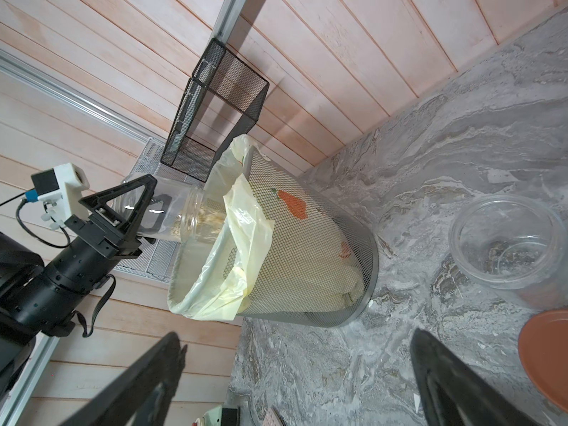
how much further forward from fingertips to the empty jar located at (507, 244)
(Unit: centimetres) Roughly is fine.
18 centimetres
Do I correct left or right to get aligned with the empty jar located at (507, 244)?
right
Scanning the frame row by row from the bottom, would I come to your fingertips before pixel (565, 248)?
yes
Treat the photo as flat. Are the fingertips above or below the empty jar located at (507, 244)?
below
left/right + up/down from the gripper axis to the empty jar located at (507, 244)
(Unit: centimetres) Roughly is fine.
right: 25 centimetres; down: 7 centimetres
